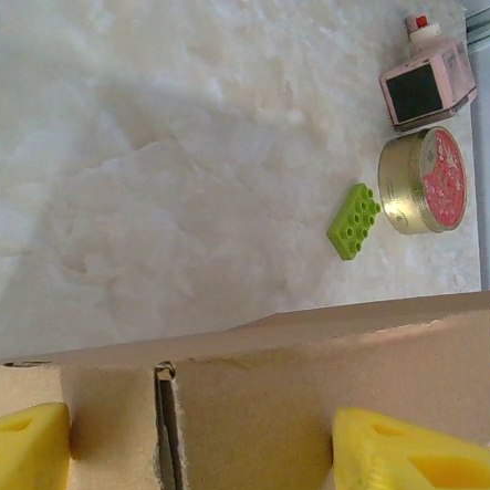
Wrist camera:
In the camera's frame, moving the small lime green brick at (353, 221) to where the round tin at (421, 170) is takes 70 mm to the right, 47 mm up and 26 mm forward.
In camera directions, the cardboard at (200, 431) must be moved to the small lime green brick at (353, 221) by 125 mm to the right, 66 mm up and 276 mm forward.
